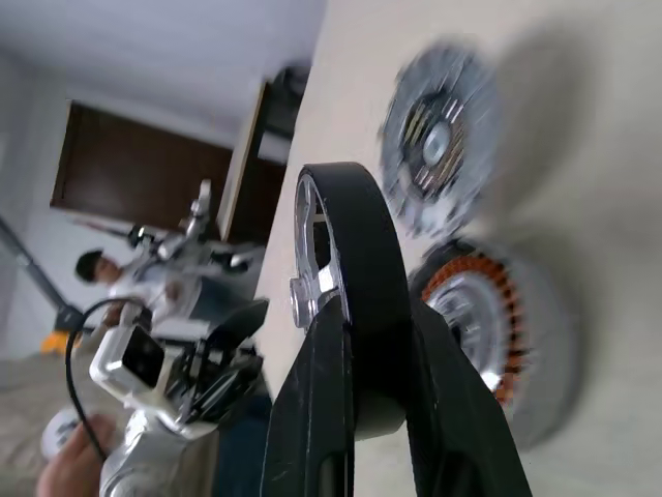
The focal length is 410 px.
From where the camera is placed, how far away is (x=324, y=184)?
0.312ft

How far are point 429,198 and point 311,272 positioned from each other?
0.325ft

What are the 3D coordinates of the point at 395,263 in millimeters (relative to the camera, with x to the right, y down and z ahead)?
(14, 3, 83)

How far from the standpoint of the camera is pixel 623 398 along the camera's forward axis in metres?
0.135

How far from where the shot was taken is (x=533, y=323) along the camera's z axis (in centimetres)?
15.3

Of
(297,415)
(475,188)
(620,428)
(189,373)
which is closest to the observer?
(297,415)

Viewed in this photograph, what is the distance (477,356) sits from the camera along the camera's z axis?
16.6 centimetres

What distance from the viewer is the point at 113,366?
0.964 feet

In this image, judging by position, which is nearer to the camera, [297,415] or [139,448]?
[297,415]

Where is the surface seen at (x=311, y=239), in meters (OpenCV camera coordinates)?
(-0.005, -0.003, 0.148)

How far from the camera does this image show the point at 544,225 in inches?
6.99

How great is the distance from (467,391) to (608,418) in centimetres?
10.8

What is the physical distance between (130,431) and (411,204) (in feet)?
1.106

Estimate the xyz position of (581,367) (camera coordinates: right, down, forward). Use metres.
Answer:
(0.094, 0.043, 0.149)

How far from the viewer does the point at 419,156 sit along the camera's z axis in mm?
234

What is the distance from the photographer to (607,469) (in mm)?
135

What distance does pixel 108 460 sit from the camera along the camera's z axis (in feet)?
1.282

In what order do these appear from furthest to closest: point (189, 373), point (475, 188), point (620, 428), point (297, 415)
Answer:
point (189, 373), point (475, 188), point (620, 428), point (297, 415)

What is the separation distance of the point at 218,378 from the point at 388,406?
0.240 meters

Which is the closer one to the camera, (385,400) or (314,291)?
(385,400)

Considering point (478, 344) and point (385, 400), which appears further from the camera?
point (478, 344)

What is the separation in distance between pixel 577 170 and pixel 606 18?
0.222 feet
